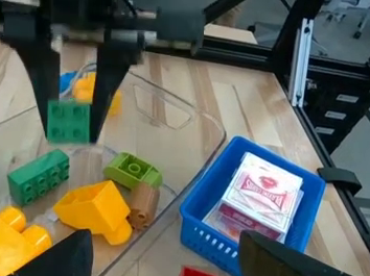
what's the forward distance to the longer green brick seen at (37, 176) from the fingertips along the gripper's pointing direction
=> 22.7 cm
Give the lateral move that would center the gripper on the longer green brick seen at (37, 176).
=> left by 11.3 cm
